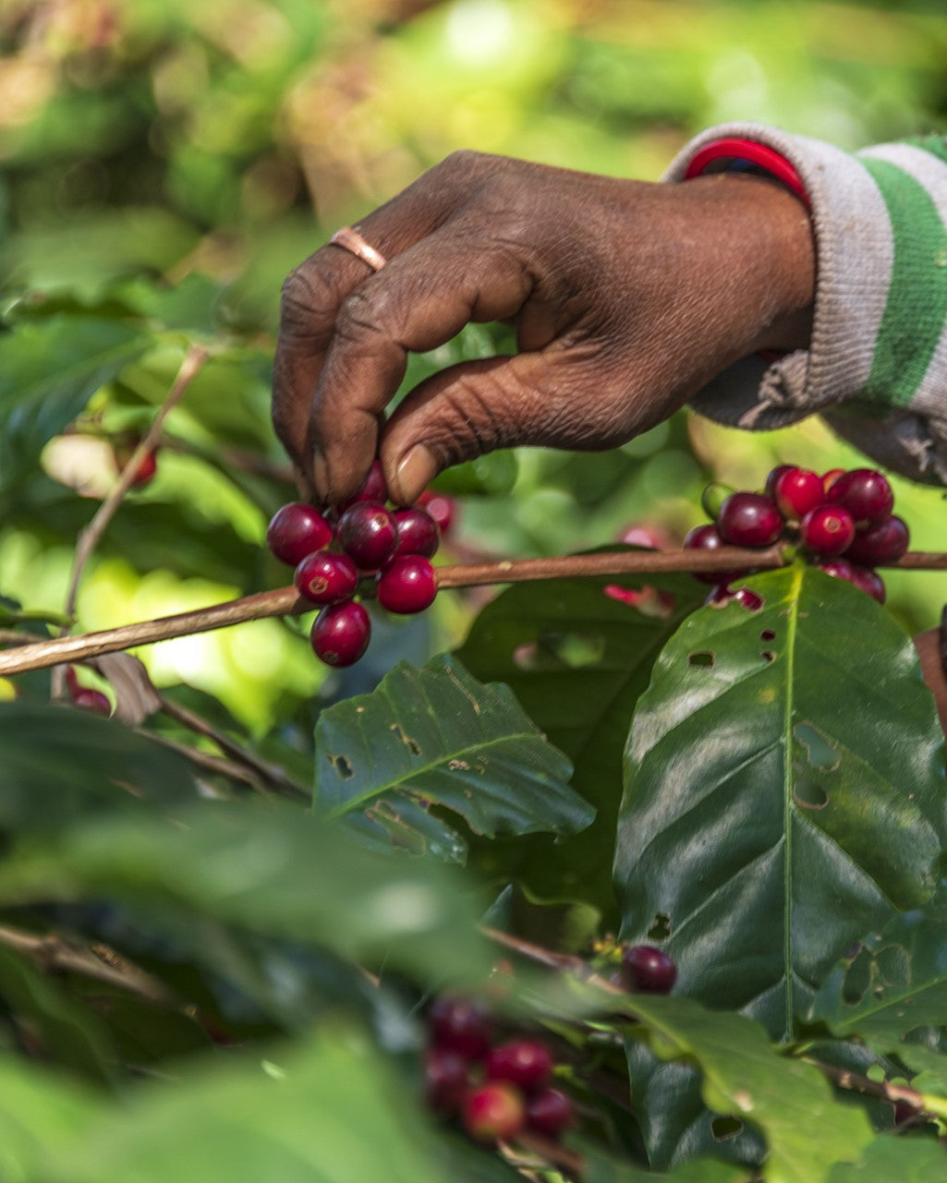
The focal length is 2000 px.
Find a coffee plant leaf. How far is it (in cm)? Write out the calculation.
Position in the image: (577, 703)
Endpoints: (564, 898), (613, 547)
Apparent size = sqrt((613 - 564)^2 + (898 - 547)^2) = 354 px
Actual size ≈ 9.2 cm
Distance = focal length * actual size / apparent size = 2000 * 9.2 / 354 = 52.0 cm
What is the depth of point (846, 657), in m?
0.460
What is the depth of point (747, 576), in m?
0.487
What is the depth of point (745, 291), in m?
0.536
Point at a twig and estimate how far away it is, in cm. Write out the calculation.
Position in the image: (127, 483)
Endpoints: (54, 695), (196, 345)
Apparent size = sqrt((196 - 54)^2 + (695 - 345)^2) = 378 px
Actual size ≈ 10.5 cm
Distance = focal length * actual size / apparent size = 2000 * 10.5 / 378 = 55.6 cm
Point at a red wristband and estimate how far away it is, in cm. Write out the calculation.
Position in the image: (749, 158)
Endpoints: (698, 150), (798, 175)
Apparent size = sqrt((798 - 698)^2 + (175 - 150)^2) = 103 px
Actual size ≈ 2.9 cm
Distance = focal length * actual size / apparent size = 2000 * 2.9 / 103 = 56.3 cm
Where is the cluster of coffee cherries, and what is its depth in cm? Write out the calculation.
Position in the image: (807, 523)
Endpoints: (685, 539), (902, 521)
Apparent size = sqrt((902 - 685)^2 + (539 - 521)^2) = 218 px
Actual size ≈ 5.4 cm
Distance = focal length * actual size / apparent size = 2000 * 5.4 / 218 = 49.5 cm
